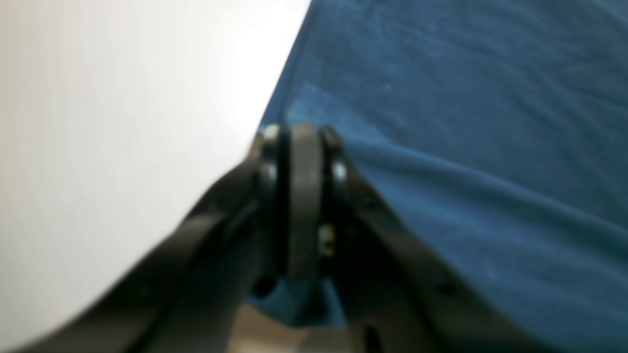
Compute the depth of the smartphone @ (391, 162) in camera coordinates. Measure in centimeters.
can't see any smartphone
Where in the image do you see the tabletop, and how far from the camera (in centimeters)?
(92, 93), 21.6 cm
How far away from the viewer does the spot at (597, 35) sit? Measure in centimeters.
27.0 cm
